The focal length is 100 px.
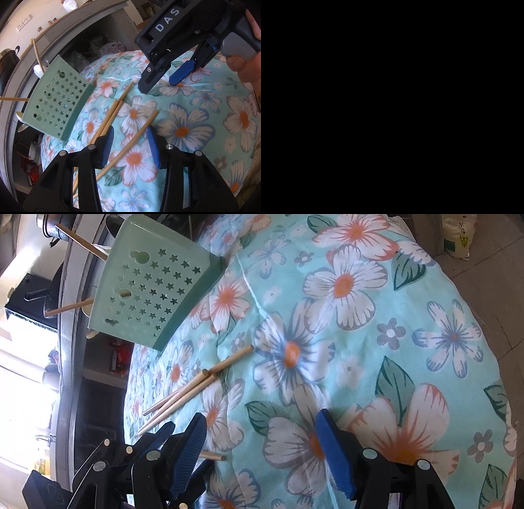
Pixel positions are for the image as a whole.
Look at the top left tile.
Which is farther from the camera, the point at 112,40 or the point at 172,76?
the point at 112,40

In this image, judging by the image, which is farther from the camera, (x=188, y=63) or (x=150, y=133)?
(x=188, y=63)

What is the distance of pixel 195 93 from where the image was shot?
0.121 m

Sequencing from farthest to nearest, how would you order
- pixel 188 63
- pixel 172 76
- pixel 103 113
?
pixel 103 113
pixel 172 76
pixel 188 63

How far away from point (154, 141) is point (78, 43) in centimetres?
80.1

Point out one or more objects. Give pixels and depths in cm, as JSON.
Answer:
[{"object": "green star-holed utensil holder", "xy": [60, 101], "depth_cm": 19.5}]

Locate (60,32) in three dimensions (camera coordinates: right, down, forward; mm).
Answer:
(-275, -276, 239)

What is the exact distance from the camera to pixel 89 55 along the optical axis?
662 millimetres

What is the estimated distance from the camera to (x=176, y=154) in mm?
66

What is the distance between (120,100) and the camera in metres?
0.173

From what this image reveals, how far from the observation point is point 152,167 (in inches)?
3.59

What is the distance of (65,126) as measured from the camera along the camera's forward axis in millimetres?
211

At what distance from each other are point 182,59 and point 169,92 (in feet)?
0.313

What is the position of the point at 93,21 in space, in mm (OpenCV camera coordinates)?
(-189, -411, 349)

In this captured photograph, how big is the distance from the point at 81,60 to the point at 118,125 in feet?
1.820

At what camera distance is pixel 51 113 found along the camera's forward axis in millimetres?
179

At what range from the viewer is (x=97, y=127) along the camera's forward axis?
0.545 feet

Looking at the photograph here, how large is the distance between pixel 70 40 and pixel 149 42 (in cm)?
44.9
